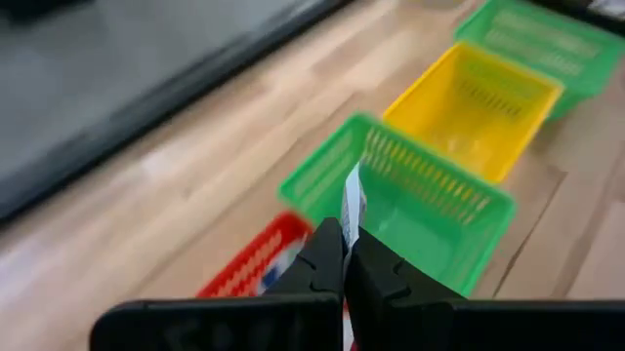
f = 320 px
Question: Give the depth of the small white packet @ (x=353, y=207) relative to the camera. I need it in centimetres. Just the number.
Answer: 10.9

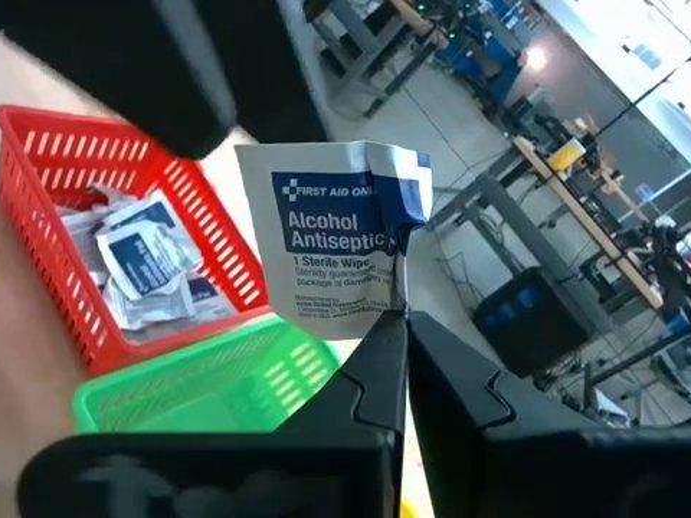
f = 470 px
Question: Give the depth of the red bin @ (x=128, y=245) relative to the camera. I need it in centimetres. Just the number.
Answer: 28.0

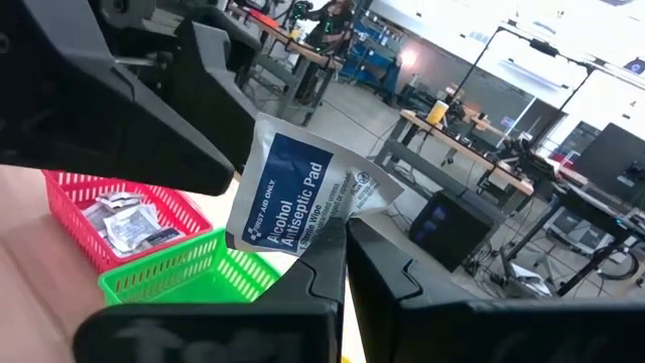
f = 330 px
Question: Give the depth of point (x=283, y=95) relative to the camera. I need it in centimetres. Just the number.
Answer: 363.5

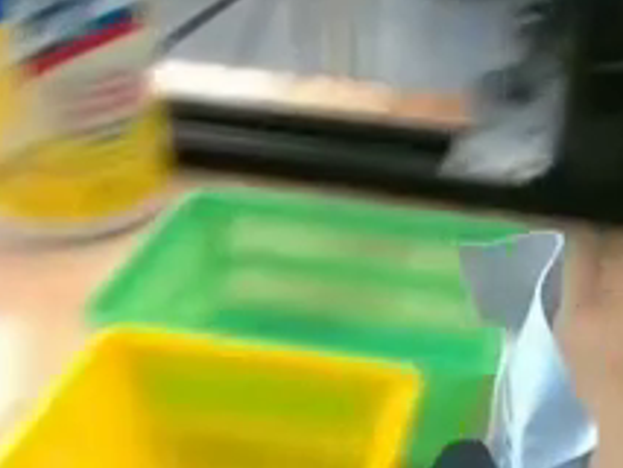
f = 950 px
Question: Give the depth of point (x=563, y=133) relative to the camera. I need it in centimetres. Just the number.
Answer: 52.0

